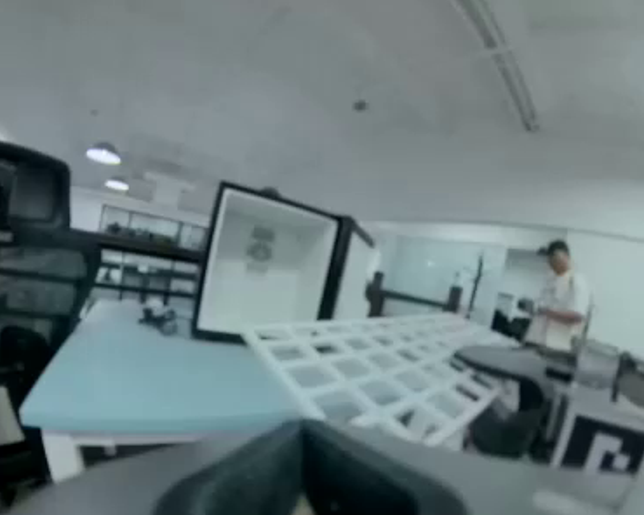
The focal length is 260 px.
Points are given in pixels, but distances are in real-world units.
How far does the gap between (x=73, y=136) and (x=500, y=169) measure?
19.362ft

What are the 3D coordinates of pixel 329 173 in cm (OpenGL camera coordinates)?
(12.9, 130.6, -401.3)

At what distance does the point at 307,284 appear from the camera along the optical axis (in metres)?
0.957

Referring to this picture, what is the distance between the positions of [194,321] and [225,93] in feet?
9.656

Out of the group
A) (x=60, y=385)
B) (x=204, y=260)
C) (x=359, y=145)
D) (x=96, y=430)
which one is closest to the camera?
(x=96, y=430)

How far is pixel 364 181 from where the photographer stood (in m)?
3.669

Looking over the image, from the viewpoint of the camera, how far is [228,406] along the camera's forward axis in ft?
1.371

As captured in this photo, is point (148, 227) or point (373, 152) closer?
point (373, 152)

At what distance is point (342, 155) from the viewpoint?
3.879 m

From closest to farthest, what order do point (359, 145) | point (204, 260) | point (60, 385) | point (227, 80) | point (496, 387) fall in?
point (496, 387) < point (60, 385) < point (204, 260) < point (227, 80) < point (359, 145)

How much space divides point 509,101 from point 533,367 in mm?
3163

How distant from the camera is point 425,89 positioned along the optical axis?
94.26 inches

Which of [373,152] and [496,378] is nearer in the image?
[496,378]

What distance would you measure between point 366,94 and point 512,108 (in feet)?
5.026

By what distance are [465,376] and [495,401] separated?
3.2cm

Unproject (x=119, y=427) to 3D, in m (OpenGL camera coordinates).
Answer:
(-0.298, -0.246, -0.272)

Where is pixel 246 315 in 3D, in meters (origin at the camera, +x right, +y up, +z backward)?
(-0.288, -0.220, -0.951)

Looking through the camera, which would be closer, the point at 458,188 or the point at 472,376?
the point at 472,376

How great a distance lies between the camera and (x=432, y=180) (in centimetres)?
316.3

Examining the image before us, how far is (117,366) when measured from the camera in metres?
0.422

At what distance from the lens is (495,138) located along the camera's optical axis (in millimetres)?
2748

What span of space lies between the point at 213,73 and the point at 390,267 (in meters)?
3.800

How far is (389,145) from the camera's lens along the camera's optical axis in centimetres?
349.7
